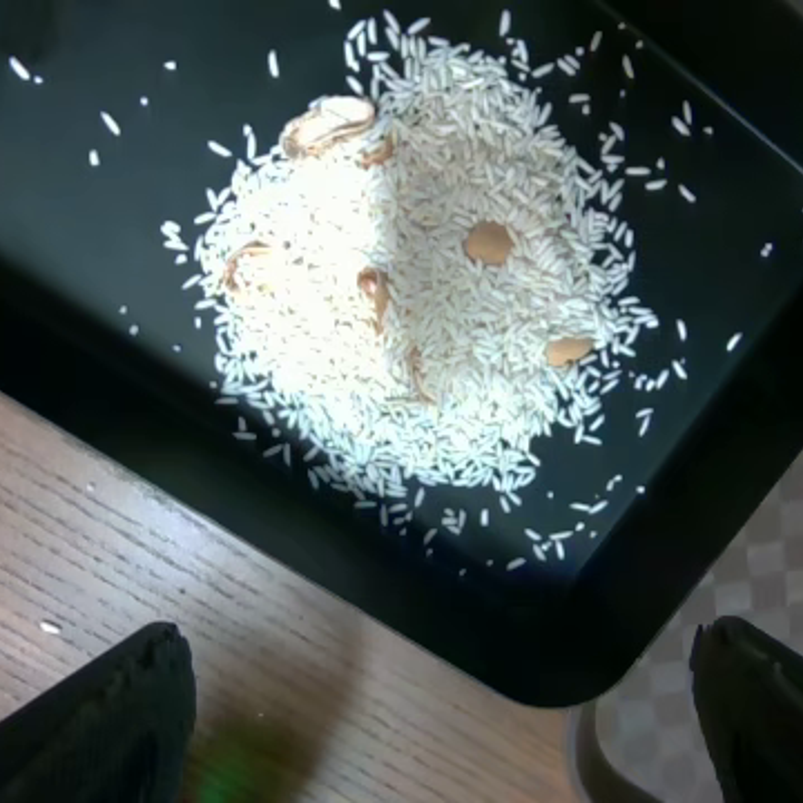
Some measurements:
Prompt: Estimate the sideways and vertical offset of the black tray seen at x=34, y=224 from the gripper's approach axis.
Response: The gripper should go 115 millimetres left and 27 millimetres up.

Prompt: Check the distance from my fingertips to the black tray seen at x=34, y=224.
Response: Something like 181 millimetres.

